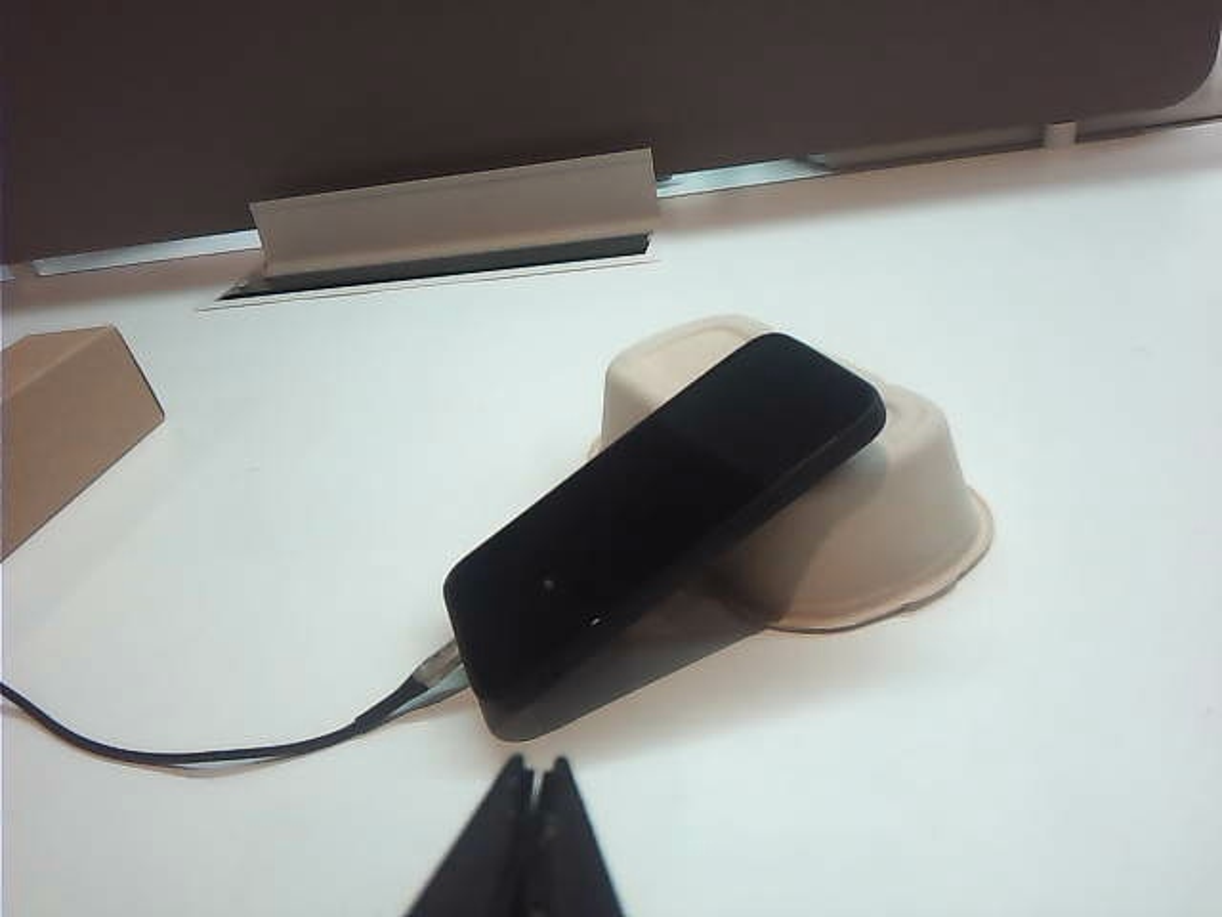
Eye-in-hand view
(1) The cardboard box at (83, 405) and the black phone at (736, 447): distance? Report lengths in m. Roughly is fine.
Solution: 0.40 m
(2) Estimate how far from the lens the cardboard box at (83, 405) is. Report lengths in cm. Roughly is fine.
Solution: 49 cm
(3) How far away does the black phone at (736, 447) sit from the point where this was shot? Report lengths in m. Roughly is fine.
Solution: 0.29 m
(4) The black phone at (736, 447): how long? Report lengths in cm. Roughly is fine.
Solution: 16 cm
